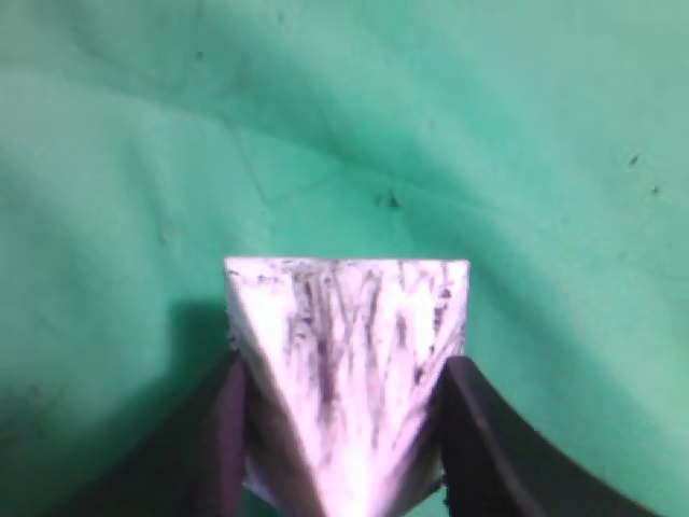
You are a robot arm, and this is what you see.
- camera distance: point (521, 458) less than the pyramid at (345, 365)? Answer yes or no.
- Yes
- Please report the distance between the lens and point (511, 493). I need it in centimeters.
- Around 6.9 cm
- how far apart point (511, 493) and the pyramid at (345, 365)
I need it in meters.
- Around 0.046 m
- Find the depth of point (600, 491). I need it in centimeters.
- Around 7.0 cm
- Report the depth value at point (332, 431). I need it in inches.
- Around 4.1 in
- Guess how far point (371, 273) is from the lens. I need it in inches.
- Around 4.6 in
